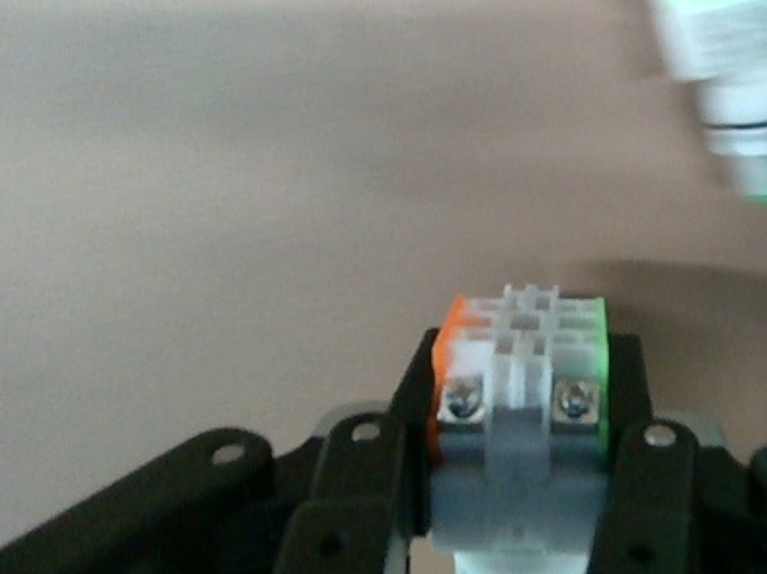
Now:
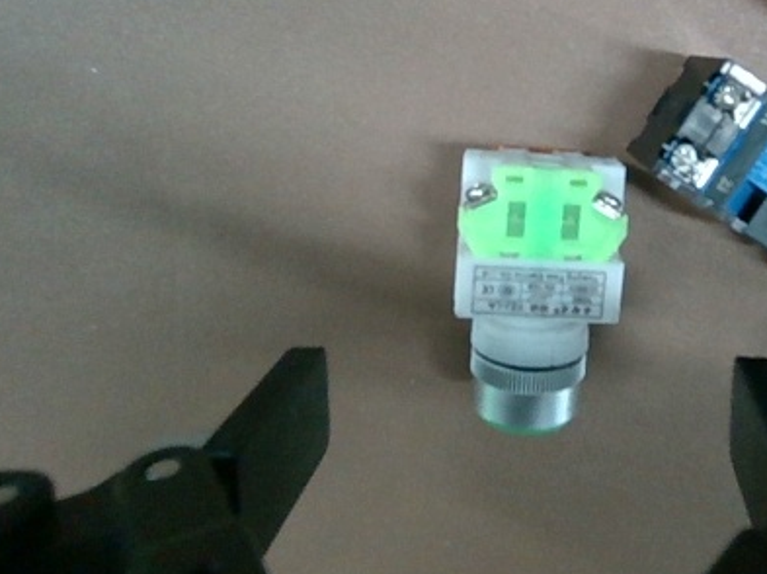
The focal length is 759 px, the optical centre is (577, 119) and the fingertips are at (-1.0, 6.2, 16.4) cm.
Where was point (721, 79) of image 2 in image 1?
out of view
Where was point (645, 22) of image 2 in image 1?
out of view
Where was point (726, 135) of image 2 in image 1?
out of view
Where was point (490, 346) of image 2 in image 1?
[737, 110]
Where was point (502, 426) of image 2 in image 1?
out of view
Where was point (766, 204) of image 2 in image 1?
out of view
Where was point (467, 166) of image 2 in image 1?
out of view
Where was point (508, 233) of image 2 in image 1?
out of view
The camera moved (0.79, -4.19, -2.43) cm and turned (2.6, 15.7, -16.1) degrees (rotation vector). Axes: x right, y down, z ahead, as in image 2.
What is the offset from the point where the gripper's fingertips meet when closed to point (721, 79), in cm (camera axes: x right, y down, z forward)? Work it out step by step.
Match in image 1: out of view, so can't triangulate
Depth ≈ 16.2 cm
Right of the camera = (x − centre x) × depth / focal length = (721 − 577) × 16.2 / 759 = 3.1 cm
Down from the camera = (y − centre y) × depth / focal length = (79 − 119) × 16.2 / 759 = -0.9 cm
Offset = (right, down, depth) − fingertips = (3.1, -0.9, 16.2) − (-1.0, 6.2, 16.4) = (4.1, -7.1, -0.2) cm
Between the fingers? no
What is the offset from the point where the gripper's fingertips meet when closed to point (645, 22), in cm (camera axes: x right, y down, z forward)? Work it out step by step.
Match in image 1: out of view, so can't triangulate
Depth ≈ 18.8 cm
Right of the camera = (x − centre x) × depth / focal length = (645 − 577) × 18.8 / 759 = 1.7 cm
Down from the camera = (y − centre y) × depth / focal length = (22 − 119) × 18.8 / 759 = -2.4 cm
Offset = (right, down, depth) − fingertips = (1.7, -2.4, 18.8) − (-1.0, 6.2, 16.4) = (2.7, -8.6, 2.4) cm
Between the fingers? no
